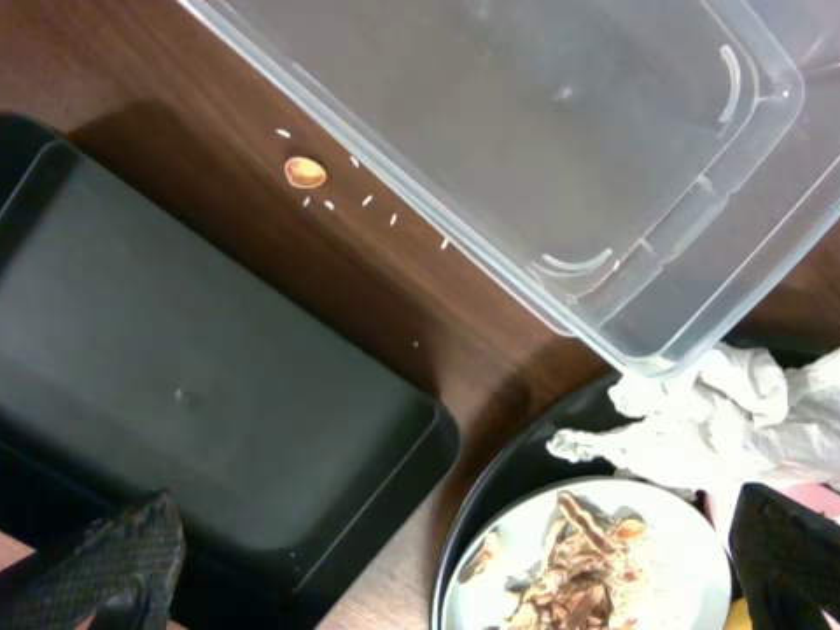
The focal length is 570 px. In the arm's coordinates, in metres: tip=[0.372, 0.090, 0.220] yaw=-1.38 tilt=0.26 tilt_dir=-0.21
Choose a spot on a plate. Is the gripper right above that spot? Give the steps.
Plate: at (688, 594)
Where the gripper would land: (419, 288)
Offset right in the picture ≈ 0.174 m
Offset up in the picture ≈ -0.201 m
Picture right, in the arm's axes = (cos(yaw), sin(yaw)) = (cos(-1.38), sin(-1.38)) = (0.190, -0.982)
Picture up, in the arm's axes = (-sin(yaw), cos(yaw)) = (0.982, 0.190)
Move = offset right · picture right + offset up · picture up = 0.174 · (0.190, -0.982) + (-0.201) · (0.982, 0.190) = (-0.164, -0.209) m
New position = tip + move = (0.372, 0.090) + (-0.164, -0.209) = (0.208, -0.119) m
Length of the move = √((-0.164)² + (-0.209)²) = 0.266 m
Lined up (within 0.02 m)? 0.266 ≥ 0.02, so no
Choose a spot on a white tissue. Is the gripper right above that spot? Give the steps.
White tissue: at (749, 420)
Where the gripper would land: (419, 288)
Offset right in the picture ≈ 0.183 m
Offset up in the picture ≈ -0.070 m
Picture right, in the arm's axes = (cos(yaw), sin(yaw)) = (cos(-1.38), sin(-1.38)) = (0.190, -0.982)
Picture up, in the arm's axes = (-sin(yaw), cos(yaw)) = (0.982, 0.190)
Move = offset right · picture right + offset up · picture up = 0.183 · (0.190, -0.982) + (-0.070) · (0.982, 0.190) = (-0.034, -0.193) m
New position = tip + move = (0.372, 0.090) + (-0.034, -0.193) = (0.338, -0.103) m
Length of the move = √((-0.034)² + (-0.193)²) = 0.196 m
Lined up (within 0.02 m)? 0.196 ≥ 0.02, so no
